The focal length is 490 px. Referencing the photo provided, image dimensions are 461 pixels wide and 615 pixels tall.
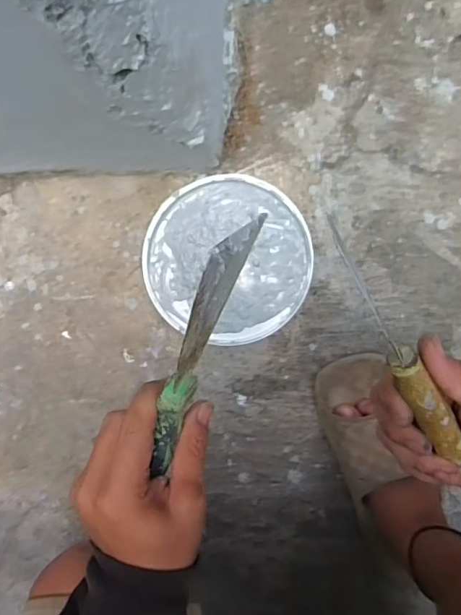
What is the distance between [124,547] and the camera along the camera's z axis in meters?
0.267

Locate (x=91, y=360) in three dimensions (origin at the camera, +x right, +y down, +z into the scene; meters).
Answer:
(-0.157, 0.061, 0.545)

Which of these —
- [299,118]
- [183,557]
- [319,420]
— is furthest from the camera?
[319,420]

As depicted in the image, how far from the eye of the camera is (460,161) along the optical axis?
54.0 centimetres

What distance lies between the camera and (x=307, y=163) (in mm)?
515

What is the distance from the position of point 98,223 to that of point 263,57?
0.784ft

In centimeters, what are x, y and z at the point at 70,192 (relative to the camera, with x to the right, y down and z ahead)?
(-17.2, -12.3, 51.8)

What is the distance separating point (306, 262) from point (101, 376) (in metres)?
0.260

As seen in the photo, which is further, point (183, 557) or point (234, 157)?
point (234, 157)

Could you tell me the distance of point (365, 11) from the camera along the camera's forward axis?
0.499 m

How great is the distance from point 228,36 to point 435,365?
389 millimetres

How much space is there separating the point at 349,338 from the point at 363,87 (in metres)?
0.259

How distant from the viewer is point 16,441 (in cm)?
56.0

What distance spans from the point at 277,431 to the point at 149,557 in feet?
1.023

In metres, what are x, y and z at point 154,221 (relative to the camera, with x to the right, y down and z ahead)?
(-0.080, -0.090, 0.513)

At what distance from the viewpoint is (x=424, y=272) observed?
0.554 m

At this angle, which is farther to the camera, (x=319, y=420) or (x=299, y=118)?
(x=319, y=420)

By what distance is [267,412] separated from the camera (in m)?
0.563

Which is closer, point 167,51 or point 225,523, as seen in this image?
point 167,51

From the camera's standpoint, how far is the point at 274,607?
23.65 inches

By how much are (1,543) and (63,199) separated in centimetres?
42.6

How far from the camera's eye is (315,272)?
0.539 m

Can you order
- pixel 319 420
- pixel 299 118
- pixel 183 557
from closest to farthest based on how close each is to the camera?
pixel 183 557 < pixel 299 118 < pixel 319 420
